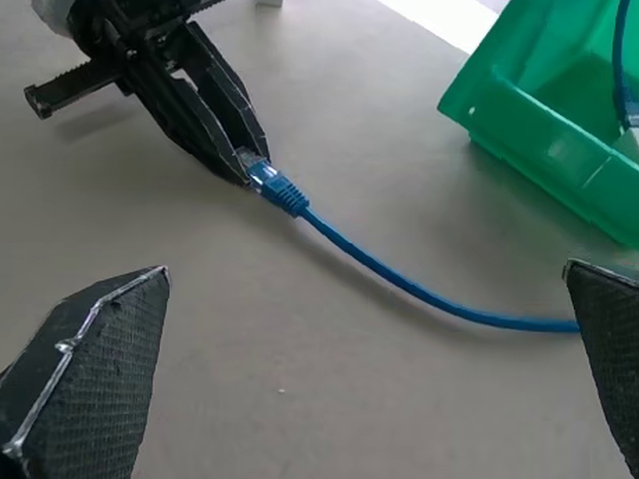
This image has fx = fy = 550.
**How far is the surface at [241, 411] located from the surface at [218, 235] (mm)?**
72 mm.

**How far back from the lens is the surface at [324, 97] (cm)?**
28.5 cm.

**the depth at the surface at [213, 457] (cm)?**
17.3 cm.

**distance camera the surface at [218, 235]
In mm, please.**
222 mm.

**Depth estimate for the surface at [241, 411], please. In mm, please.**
183 mm.

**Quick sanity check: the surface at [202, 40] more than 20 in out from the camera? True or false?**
False.

